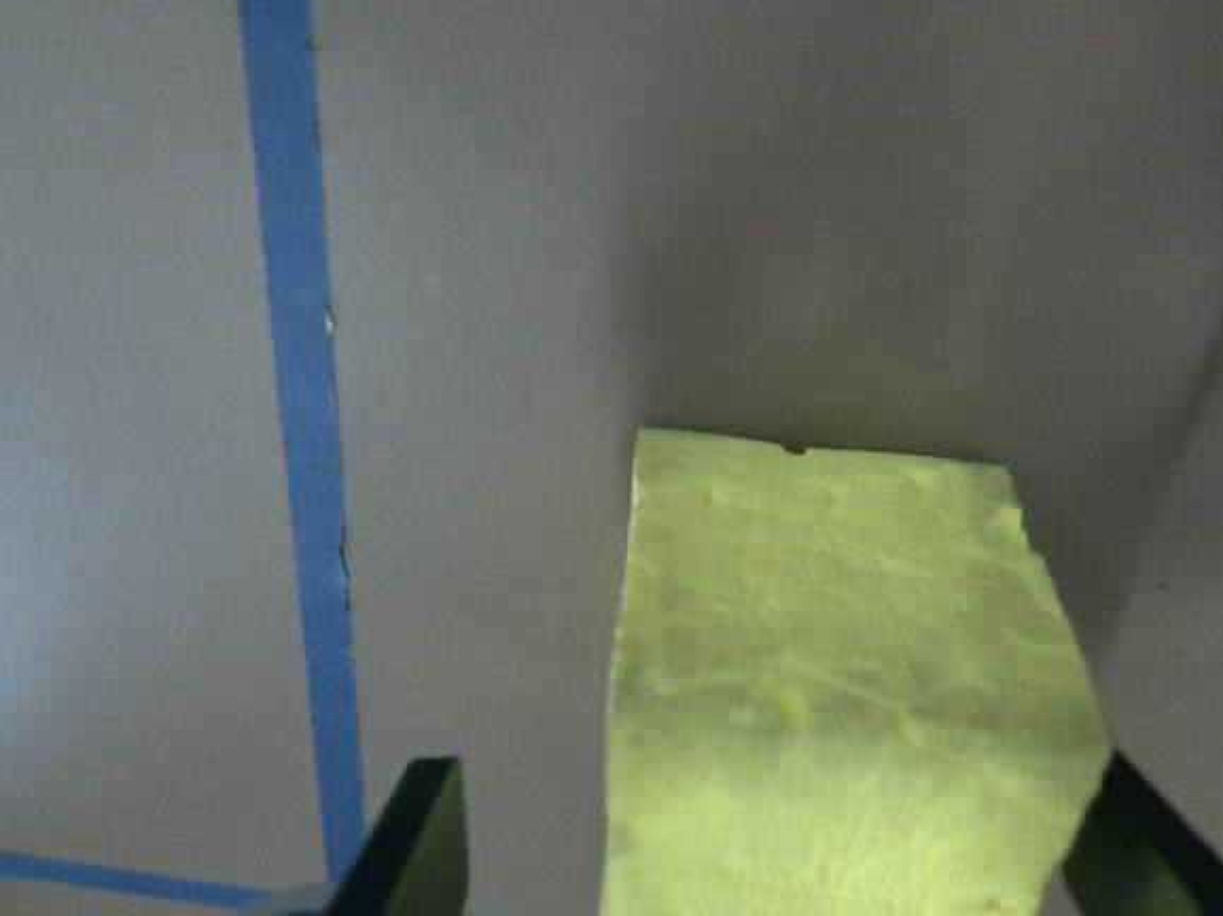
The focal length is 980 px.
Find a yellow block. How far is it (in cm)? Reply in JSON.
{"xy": [859, 724], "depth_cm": 11.5}
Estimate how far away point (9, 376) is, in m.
0.168
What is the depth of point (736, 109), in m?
0.138
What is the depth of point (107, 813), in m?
0.227
